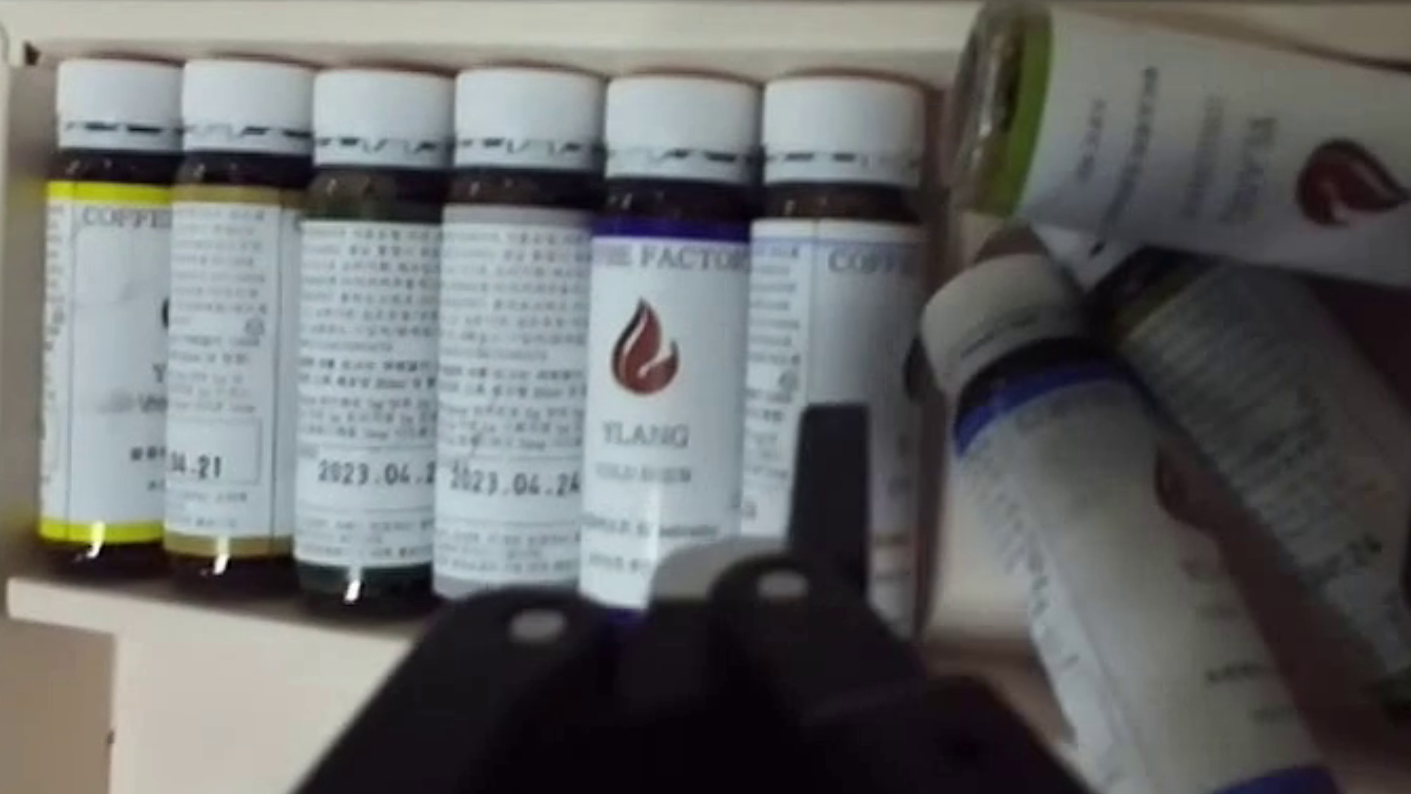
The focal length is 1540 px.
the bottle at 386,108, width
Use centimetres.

2.0 centimetres.

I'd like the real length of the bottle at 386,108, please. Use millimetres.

77 millimetres.

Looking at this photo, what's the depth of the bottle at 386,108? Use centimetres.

21.7 centimetres.

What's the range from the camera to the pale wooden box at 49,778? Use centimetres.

24.8 centimetres.

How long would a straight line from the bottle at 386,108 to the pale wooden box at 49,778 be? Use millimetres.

125 millimetres.

